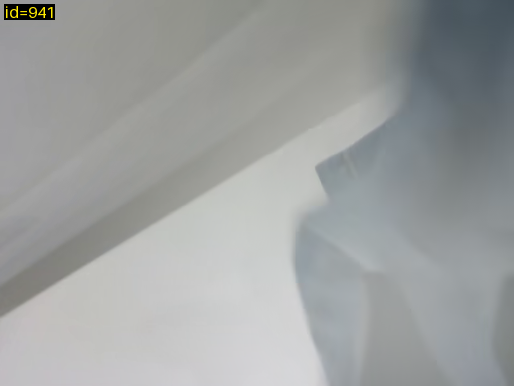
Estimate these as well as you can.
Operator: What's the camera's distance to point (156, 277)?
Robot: 301 mm
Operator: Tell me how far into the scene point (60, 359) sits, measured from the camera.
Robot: 329 mm
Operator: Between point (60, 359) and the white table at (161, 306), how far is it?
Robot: 89 mm
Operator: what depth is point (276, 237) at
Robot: 269 mm
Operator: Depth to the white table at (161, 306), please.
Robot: 299 mm
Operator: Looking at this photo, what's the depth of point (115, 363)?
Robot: 310 mm
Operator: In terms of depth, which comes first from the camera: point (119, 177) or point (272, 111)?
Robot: point (272, 111)
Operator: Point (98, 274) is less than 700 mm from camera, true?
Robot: yes
